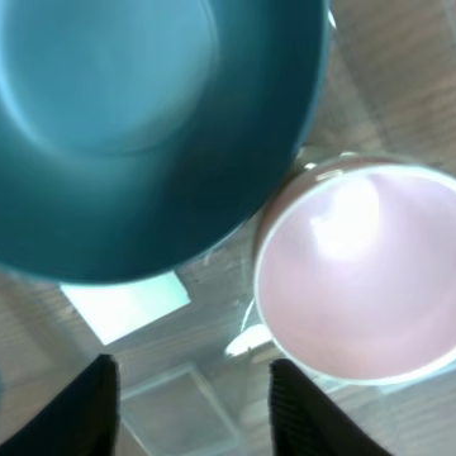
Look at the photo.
How much more forward travel do the fingers need to be level with the pale pinkish cup at [397, 291]? Round it. Say it as you would aloud. Answer: Six centimetres
For the pale pinkish cup at [397, 291], what's the left/right correction for the gripper? Round it. Say it as you would aloud. Answer: Eight centimetres right
